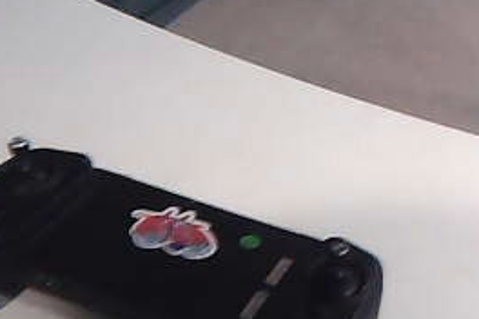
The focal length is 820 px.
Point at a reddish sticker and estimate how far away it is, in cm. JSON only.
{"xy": [175, 231], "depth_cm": 41.7}
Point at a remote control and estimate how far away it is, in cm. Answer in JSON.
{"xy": [274, 299], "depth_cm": 37.5}
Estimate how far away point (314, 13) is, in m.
2.178
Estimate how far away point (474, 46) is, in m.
2.104
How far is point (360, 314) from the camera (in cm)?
37.5
